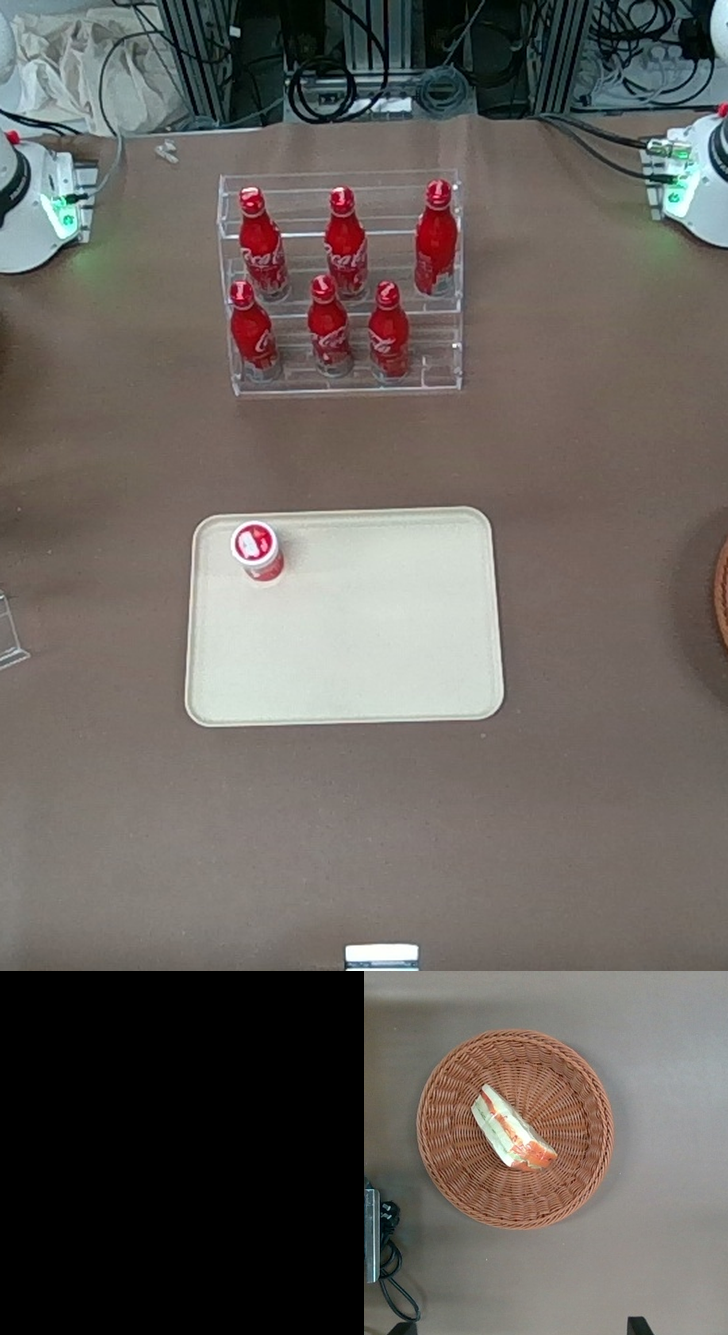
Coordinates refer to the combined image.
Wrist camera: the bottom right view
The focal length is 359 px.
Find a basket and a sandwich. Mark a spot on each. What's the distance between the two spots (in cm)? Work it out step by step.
Basket: at (453, 1174), depth ≈ 57.0 cm
Sandwich: at (511, 1133), depth ≈ 47.5 cm
Offset across the image ≈ 11.9 cm
Depth offset = 57.0 - 47.5 = 9.5 cm
Distance = sqrt(offset across the image^2 + depth offset^2) = sqrt(11.9^2 + 9.5^2) = 15.2 cm
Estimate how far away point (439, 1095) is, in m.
0.529
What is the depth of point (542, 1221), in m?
0.564
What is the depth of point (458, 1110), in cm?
56.2
